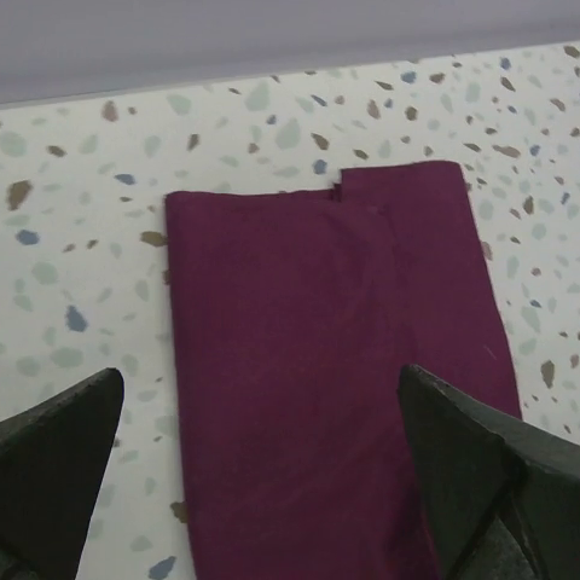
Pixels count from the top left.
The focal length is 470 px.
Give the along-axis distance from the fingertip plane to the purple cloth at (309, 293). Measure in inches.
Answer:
About 7.0 in, forward only.
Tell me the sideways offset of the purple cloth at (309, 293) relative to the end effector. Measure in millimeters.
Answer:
Just about 28 mm to the right.
